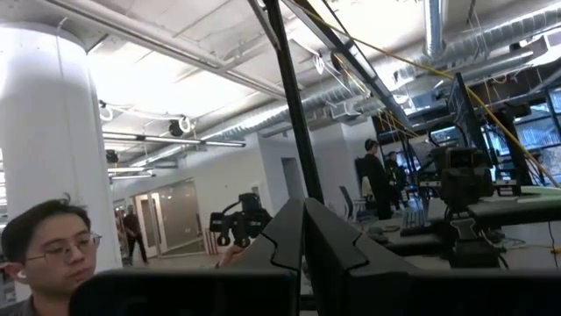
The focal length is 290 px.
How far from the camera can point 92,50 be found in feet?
8.71

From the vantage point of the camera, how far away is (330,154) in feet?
16.82

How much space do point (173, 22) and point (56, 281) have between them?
2.65 metres

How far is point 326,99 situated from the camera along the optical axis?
14.885 ft

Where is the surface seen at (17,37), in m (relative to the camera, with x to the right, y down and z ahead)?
(-1.967, -0.917, 2.120)

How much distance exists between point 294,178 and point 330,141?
0.98m

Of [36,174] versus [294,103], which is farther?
[36,174]

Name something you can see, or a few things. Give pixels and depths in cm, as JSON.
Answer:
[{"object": "person", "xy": [49, 254], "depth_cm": 53.7}]

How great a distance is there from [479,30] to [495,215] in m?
3.60

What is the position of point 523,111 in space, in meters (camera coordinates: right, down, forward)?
(1.169, -0.230, 1.342)

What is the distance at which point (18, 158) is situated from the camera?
2.02 metres

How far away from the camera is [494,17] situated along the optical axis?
11.479 feet

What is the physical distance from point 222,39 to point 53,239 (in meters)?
2.90

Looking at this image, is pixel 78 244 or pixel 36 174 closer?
pixel 78 244

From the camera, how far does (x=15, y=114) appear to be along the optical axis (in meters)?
2.05

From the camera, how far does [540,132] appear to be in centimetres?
467.2

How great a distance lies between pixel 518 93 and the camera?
4687mm
